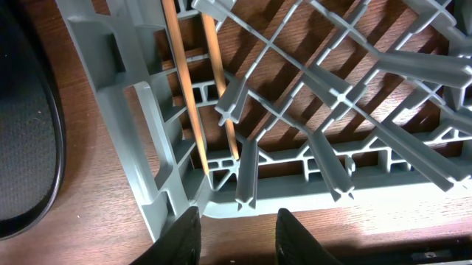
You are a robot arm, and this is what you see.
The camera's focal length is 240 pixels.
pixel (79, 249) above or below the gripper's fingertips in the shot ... Below.
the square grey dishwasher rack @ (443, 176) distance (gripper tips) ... 11.0 centimeters.
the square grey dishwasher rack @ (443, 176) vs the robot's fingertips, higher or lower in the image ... Higher.
